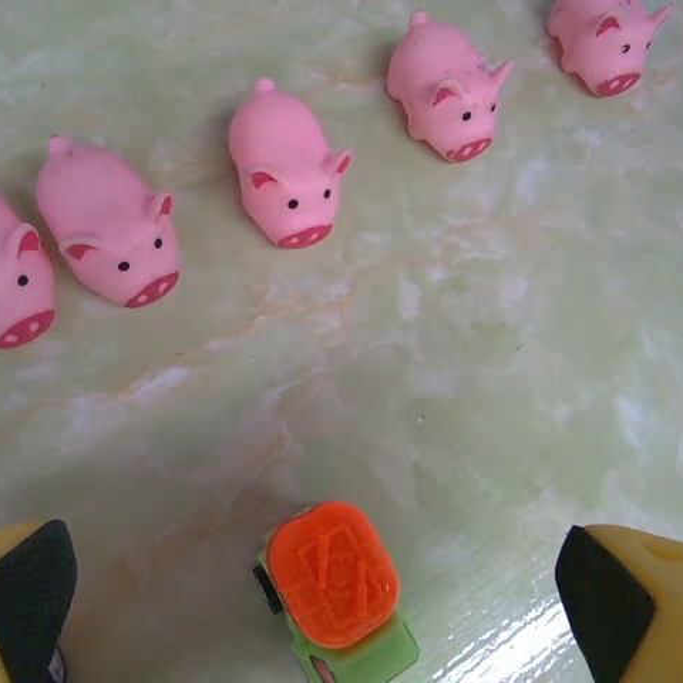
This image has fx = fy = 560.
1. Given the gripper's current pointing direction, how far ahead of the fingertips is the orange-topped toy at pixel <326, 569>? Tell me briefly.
Around 1.3 cm to go.
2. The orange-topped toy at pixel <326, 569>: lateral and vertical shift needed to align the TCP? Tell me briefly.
It needs 0.2 cm to the right and 3.0 cm down.
